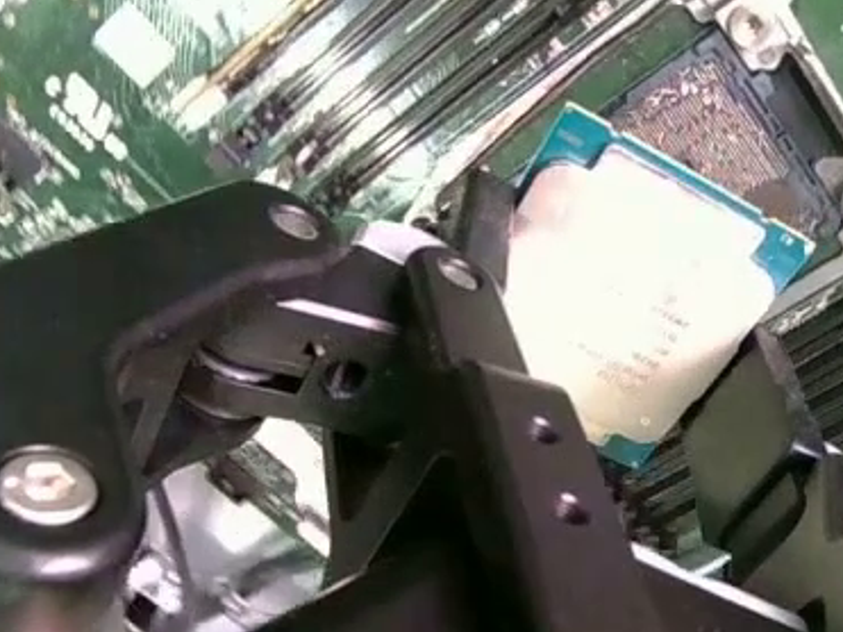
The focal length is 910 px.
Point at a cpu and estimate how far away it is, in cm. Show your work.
Position in the image: (653, 301)
Endpoints: (511, 221), (730, 360)
Apparent size = √((730 - 511)² + (360 - 221)²) = 259 px
True size ≈ 4.3 cm
Distance from the camera = focal length × true size / apparent size = 910 × 4.3 / 259 = 15.1 cm
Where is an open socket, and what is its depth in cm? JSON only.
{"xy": [744, 96], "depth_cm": 18.2}
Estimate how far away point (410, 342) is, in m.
0.10
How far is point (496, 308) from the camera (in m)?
0.11
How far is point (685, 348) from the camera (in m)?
0.15
